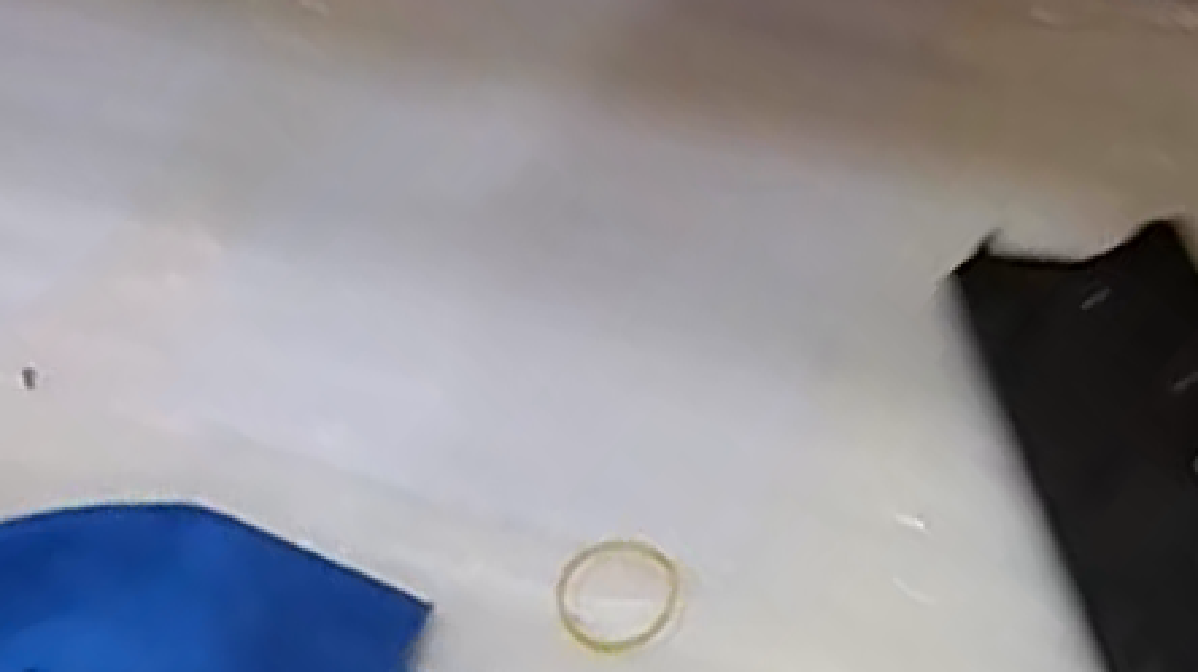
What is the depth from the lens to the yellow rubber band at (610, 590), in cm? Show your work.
Edge pixels: (553, 597), (682, 597)
True size across the view ≈ 3.2 cm
Size in pixels = 682 - 553 = 129 px
Focal length ≈ 1600 px
Depth = focal length · true size / size in pixels = 1600 · 3.2 / 129 = 39.7 cm
